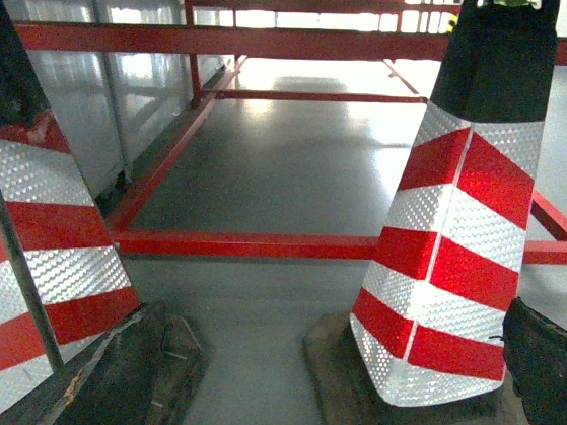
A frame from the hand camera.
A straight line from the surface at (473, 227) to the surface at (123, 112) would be 117.3cm long.
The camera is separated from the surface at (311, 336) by 81.2cm.
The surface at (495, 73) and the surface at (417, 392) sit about 43.5cm from each other.
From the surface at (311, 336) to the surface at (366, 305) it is 18.8cm.
